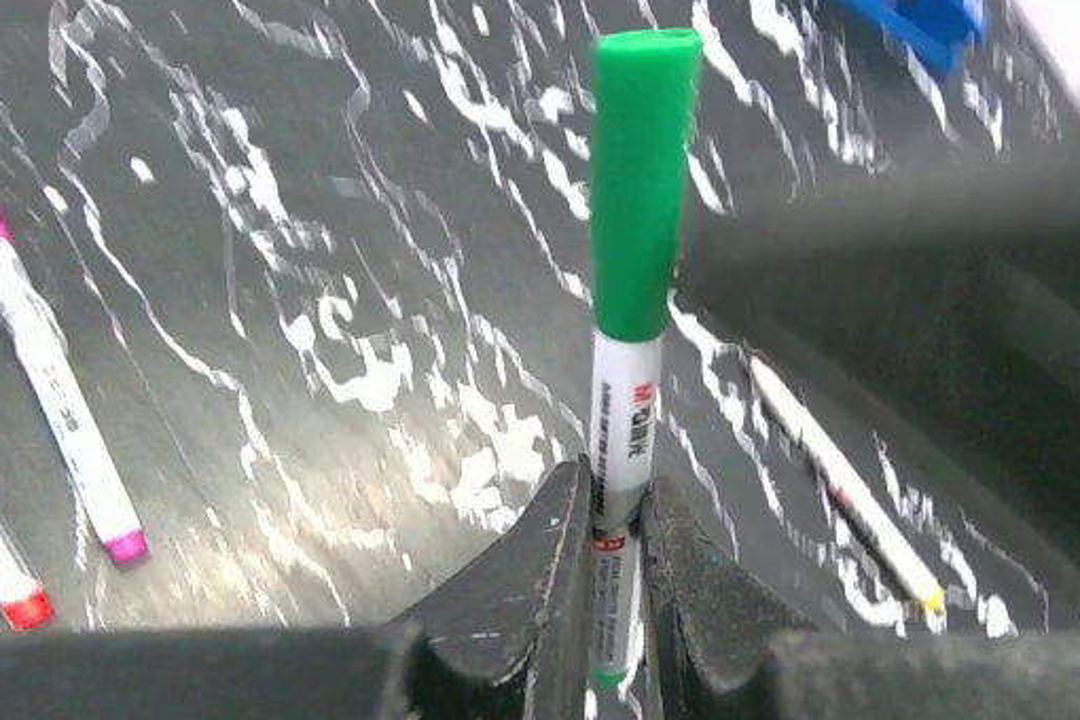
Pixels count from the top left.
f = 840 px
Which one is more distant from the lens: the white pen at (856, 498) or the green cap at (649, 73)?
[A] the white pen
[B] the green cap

A

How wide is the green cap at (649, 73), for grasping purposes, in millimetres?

12 mm

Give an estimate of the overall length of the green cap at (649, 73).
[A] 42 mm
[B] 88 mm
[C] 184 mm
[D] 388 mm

A

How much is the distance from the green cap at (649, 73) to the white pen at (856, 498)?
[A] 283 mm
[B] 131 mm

A

